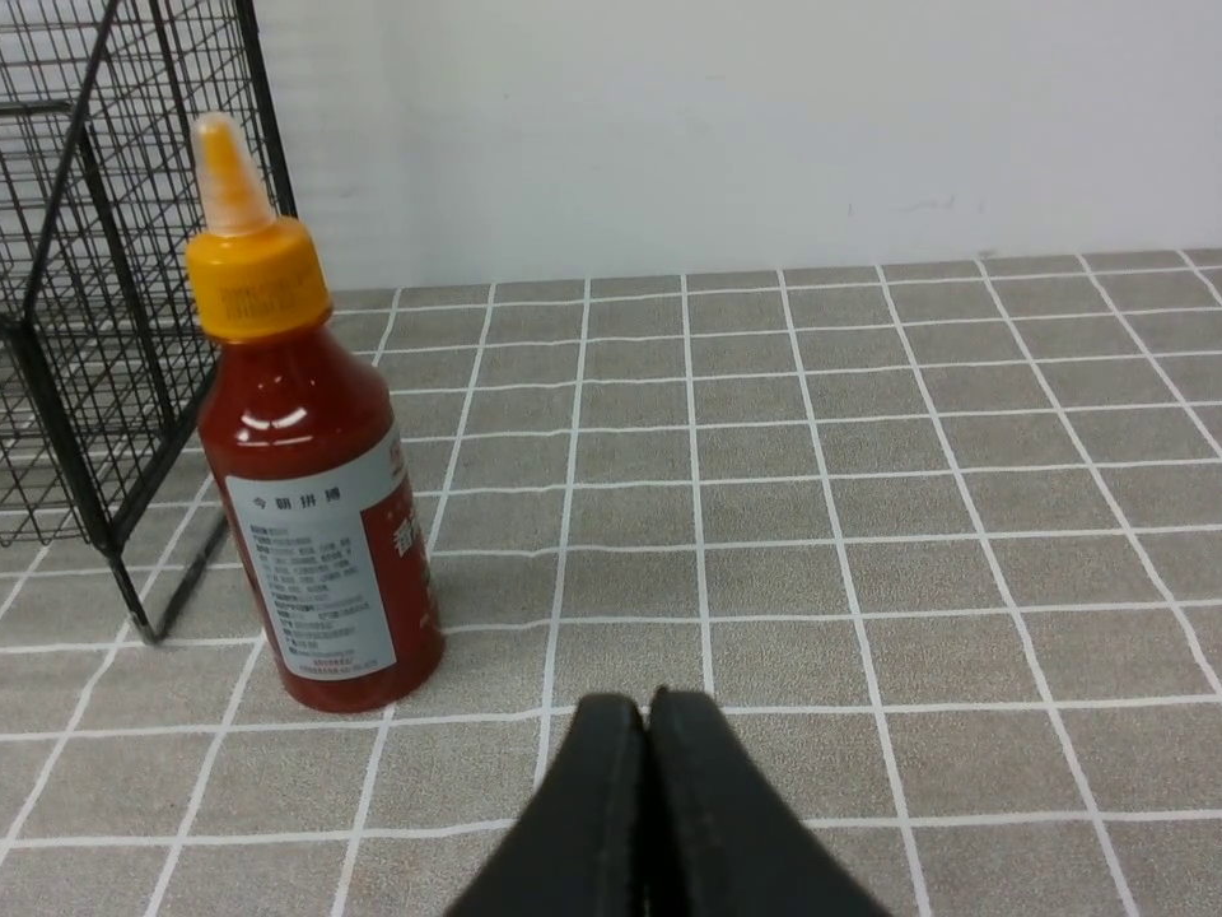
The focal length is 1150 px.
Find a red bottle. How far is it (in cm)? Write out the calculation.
Position in the image: (297, 422)
Edges: (195, 125), (391, 701)
Size in pixels = sqrt((391 - 195)^2 + (701 - 125)^2) = 608 px
Physical size ≈ 17.4 cm
Depth = focal length * physical size / size in pixels = 1150 * 17.4 / 608 = 32.9 cm
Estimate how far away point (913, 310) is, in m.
0.543
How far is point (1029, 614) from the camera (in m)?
0.369
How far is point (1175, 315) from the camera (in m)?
0.520
